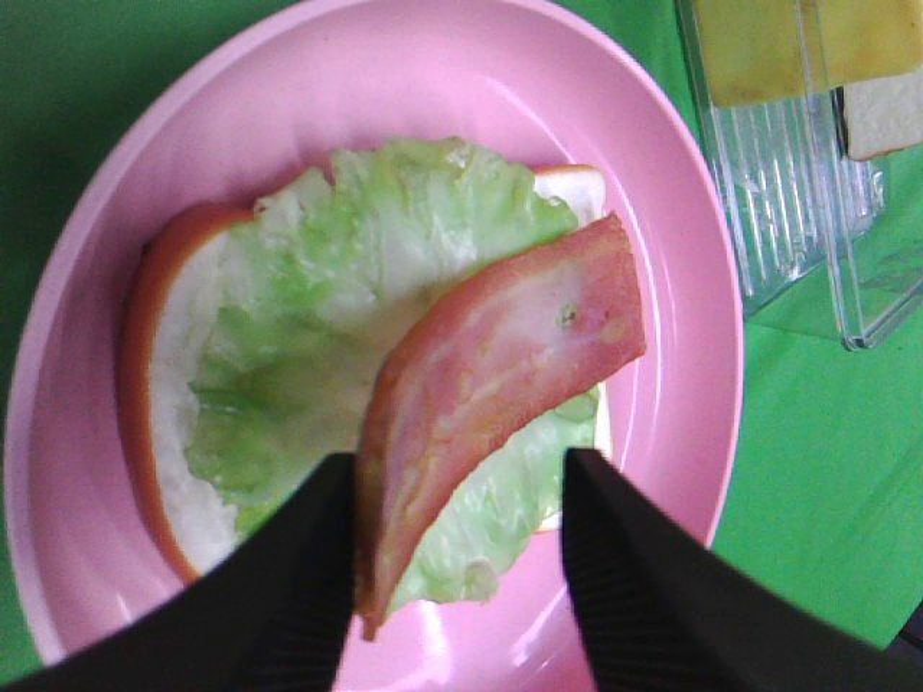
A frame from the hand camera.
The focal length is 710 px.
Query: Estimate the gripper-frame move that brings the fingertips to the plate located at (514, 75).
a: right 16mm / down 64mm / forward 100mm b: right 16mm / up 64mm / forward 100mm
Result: b
